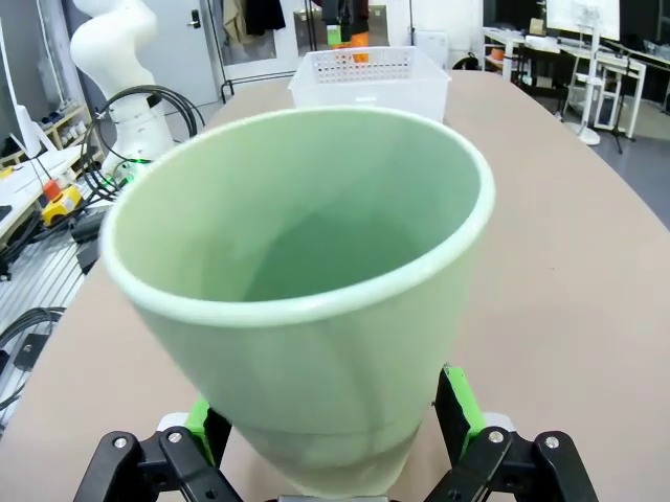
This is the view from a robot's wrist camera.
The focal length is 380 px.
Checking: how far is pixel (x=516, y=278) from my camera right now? Looks like 0.267 metres.
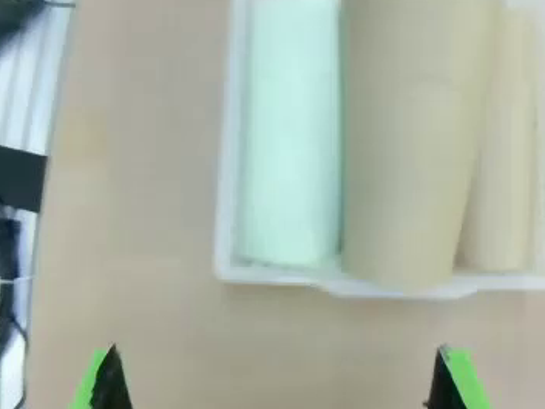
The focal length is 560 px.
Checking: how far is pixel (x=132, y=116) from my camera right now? Looks like 0.411 metres.
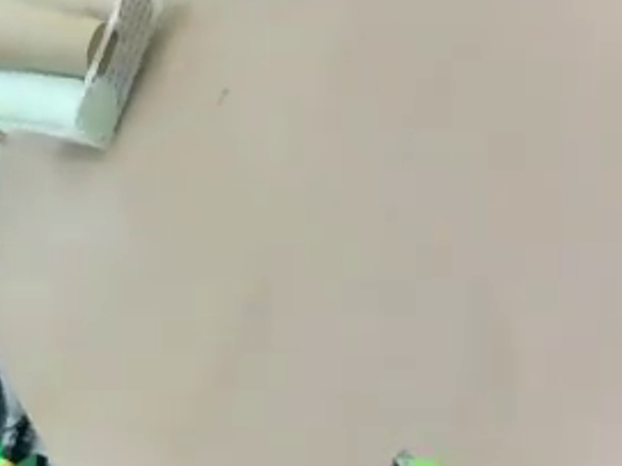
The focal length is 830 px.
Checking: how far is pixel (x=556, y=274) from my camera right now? Looks like 0.408 metres.
